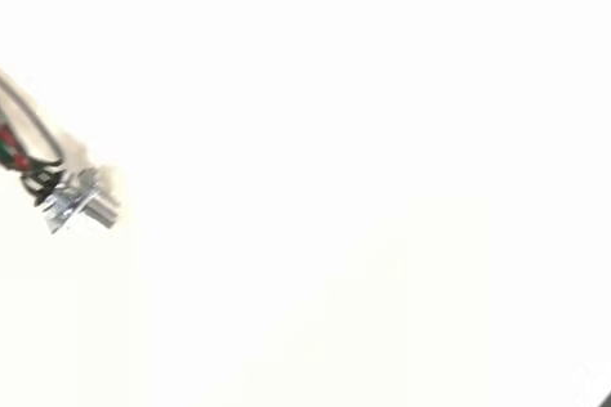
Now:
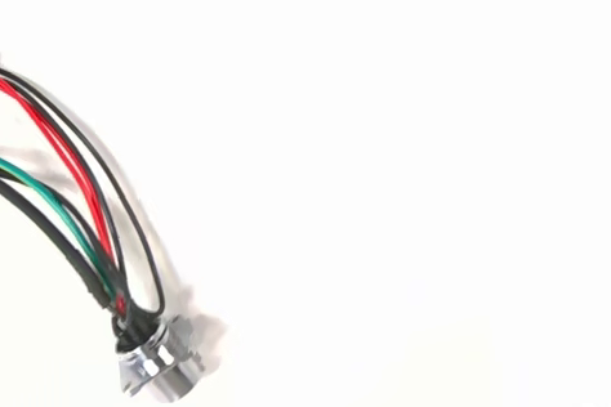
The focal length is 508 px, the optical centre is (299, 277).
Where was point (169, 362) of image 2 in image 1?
[79, 202]
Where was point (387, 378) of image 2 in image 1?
[279, 176]
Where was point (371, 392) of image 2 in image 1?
[270, 192]
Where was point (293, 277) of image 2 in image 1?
[169, 109]
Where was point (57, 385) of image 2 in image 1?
[0, 262]
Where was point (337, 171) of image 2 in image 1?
[175, 1]
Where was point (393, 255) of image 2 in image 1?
[250, 65]
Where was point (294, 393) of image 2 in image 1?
[205, 211]
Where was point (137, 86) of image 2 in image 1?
out of view
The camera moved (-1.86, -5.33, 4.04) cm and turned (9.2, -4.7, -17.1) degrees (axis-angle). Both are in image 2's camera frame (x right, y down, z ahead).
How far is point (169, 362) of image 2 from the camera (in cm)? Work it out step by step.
Same point in image 1: (79, 202)
Lens distortion: small
With the camera's turn undone = (79, 202) rotated by (-9.2, 4.7, 17.1) degrees = (148, 232)
Shift in y = 232 − 362 = -130 px
Pixels from centre = 232 − 277 = -45 px
Depth = (focal length × move down − pixels from centre × move ahead) ÷ shift = (508 × (-5.33) − (-45) × 4.04) ÷ (-130) = (-2707.64 − (-181.8)) ÷ (-130) = -2525.84 ÷ (-130) = 19.4 cm
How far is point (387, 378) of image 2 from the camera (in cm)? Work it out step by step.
Same point in image 1: (279, 176)
Lens distortion: small
With the camera's turn undone = (279, 176) rotated by (-9.2, 4.7, 17.1) degrees = (338, 262)
Shift in y = 262 − 378 = -116 px
Pixels from centre = 262 − 277 = -15 px
Depth = (focal length × move down − pixels from centre × move ahead) ÷ shift = (508 × (-5.33) − (-15) × 4.04) ÷ (-116) = (-2707.64 − (-60.6)) ÷ (-116) = -2647.04 ÷ (-116) = 22.8 cm
